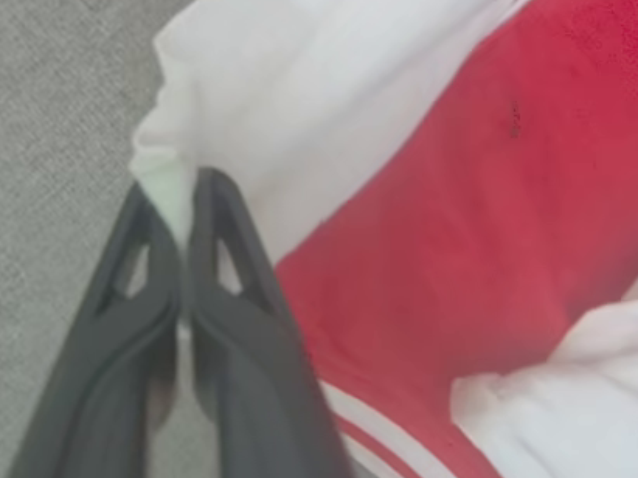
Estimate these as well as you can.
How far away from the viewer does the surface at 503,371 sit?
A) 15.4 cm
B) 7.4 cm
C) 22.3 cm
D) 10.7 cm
C)
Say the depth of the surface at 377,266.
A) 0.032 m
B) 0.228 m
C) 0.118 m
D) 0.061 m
B)
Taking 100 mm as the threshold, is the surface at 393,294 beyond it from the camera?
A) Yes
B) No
A)
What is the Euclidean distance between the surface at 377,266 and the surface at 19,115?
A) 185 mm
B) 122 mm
B)
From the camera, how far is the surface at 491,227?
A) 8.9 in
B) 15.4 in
A)
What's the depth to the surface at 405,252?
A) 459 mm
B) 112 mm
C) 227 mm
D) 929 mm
C)
